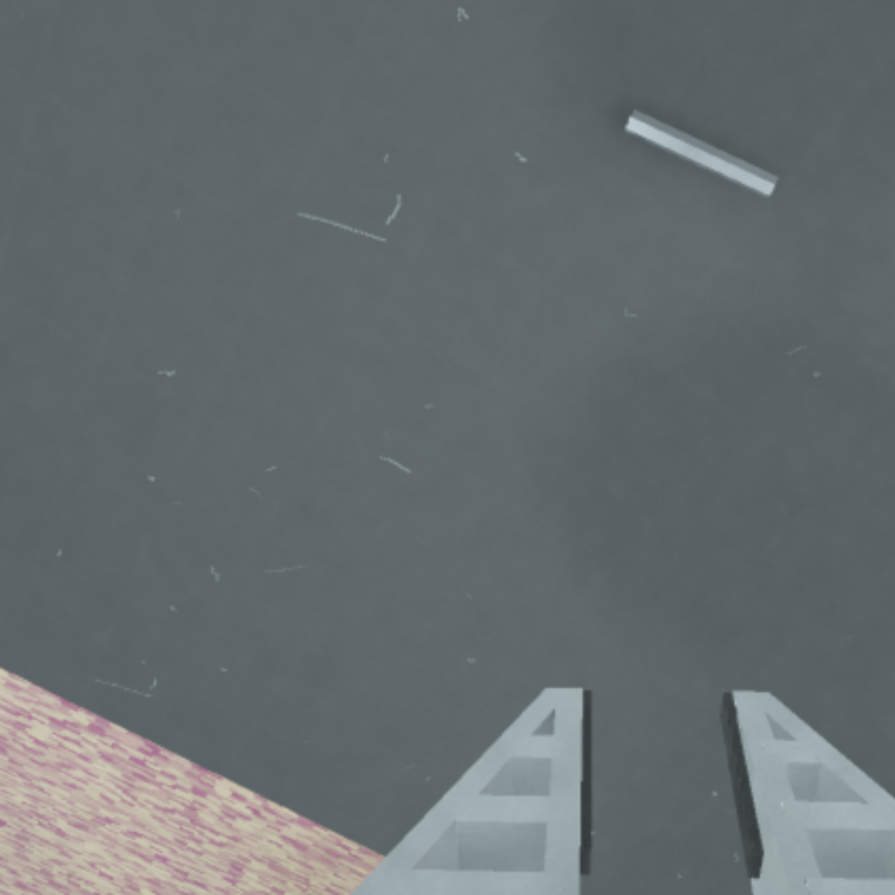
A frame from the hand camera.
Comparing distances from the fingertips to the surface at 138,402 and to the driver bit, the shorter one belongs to the driver bit.
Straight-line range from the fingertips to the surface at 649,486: 11.2 cm.
